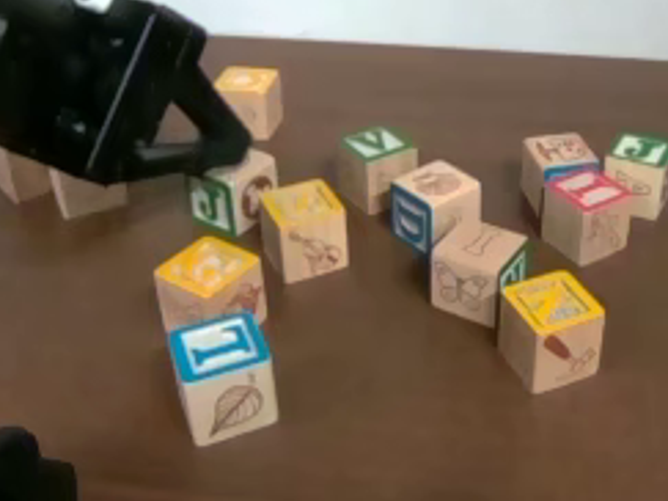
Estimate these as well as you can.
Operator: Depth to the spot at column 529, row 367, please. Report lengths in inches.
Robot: 13.2 in
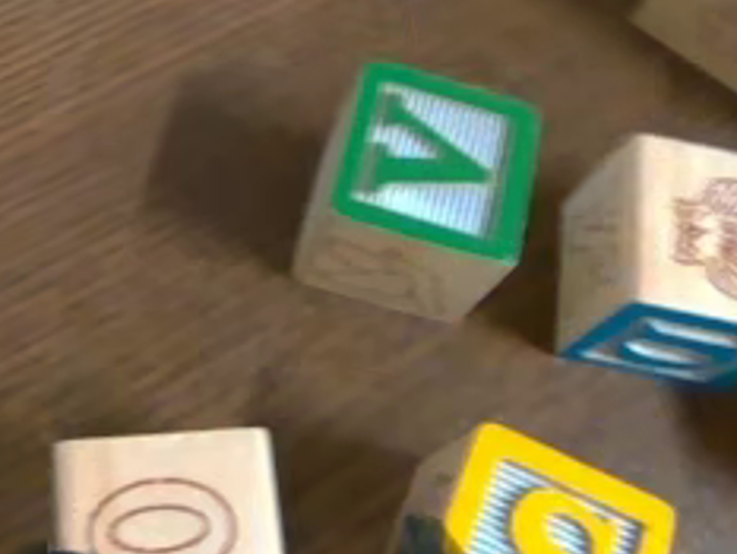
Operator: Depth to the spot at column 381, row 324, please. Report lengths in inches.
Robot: 7.4 in
